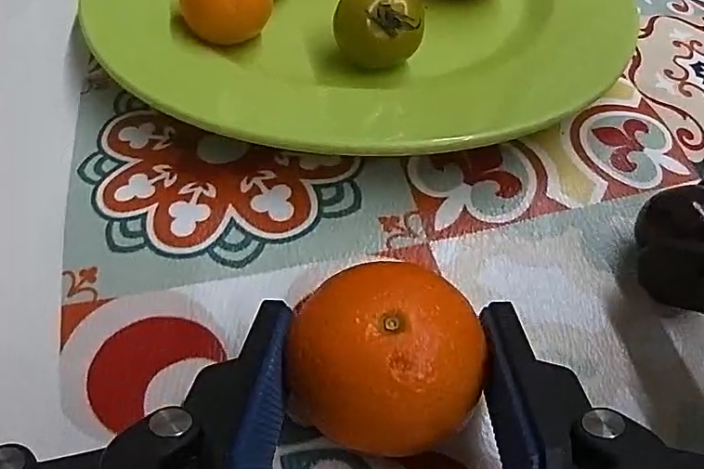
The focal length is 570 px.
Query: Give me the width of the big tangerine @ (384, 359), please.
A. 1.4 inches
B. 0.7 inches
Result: A. 1.4 inches
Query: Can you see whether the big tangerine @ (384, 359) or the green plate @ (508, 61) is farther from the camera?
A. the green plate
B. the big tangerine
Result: A. the green plate
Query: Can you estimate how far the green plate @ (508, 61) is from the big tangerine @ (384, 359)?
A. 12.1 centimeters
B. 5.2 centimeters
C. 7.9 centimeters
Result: A. 12.1 centimeters
